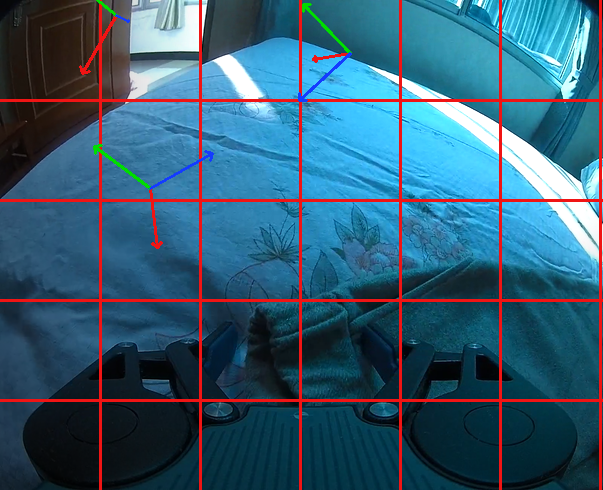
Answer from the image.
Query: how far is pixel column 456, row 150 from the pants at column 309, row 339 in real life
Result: 18 inches
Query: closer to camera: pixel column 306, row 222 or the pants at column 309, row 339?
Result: The pants at column 309, row 339
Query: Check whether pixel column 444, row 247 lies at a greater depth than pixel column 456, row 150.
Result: No
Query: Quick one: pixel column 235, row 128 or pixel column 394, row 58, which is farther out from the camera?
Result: Pixel column 394, row 58
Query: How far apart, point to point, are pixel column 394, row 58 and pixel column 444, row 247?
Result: 53 inches
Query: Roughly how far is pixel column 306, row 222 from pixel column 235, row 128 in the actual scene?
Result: 6 inches
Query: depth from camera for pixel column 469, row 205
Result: 11 inches
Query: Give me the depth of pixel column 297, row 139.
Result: 11 inches
